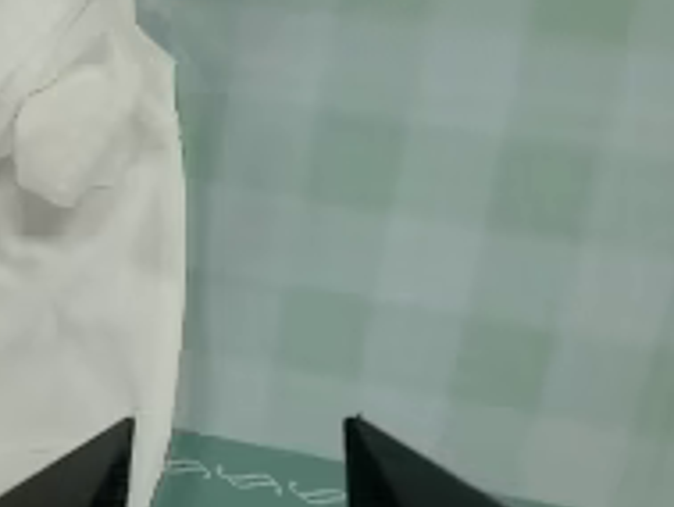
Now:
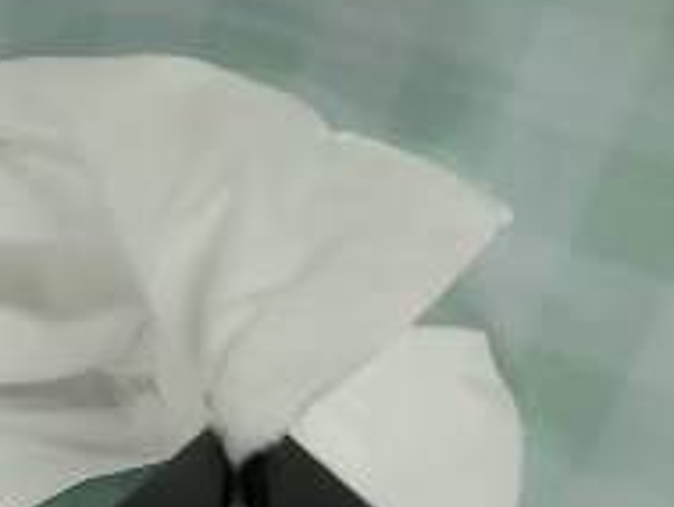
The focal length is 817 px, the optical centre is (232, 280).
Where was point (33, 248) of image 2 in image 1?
out of view
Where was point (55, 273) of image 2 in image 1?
out of view
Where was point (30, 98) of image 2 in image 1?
out of view
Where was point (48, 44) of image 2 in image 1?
out of view
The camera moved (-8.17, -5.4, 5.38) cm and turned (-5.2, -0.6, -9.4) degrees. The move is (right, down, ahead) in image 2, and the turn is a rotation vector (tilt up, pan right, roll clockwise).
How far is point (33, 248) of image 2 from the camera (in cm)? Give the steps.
Match in image 1: out of view, so can't triangulate
Depth ≈ 32.5 cm
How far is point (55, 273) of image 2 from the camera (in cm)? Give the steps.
Match in image 1: out of view, so can't triangulate
Depth ≈ 32.5 cm
